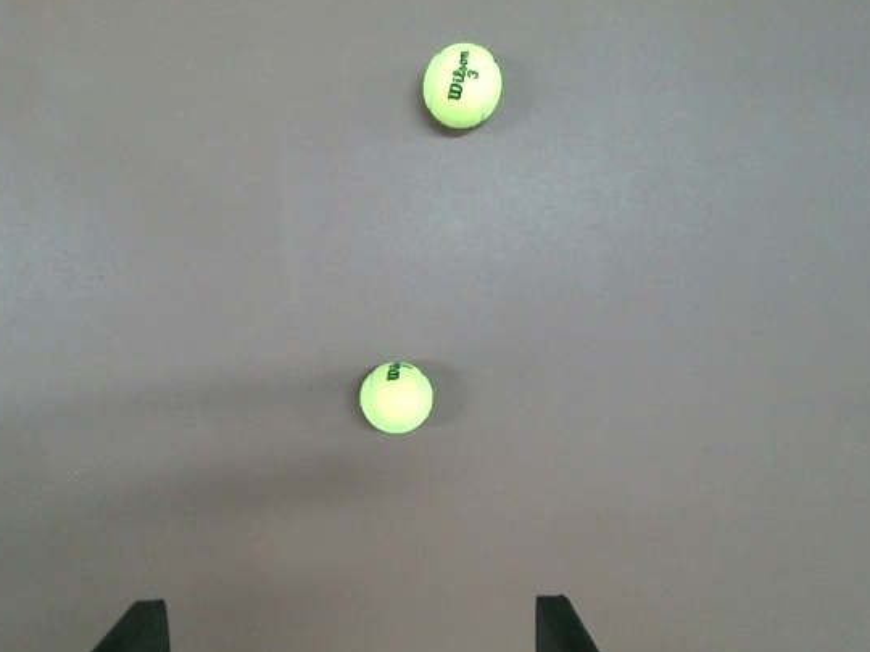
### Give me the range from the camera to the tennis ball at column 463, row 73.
516 millimetres, roughly.

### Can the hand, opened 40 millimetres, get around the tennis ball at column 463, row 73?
No

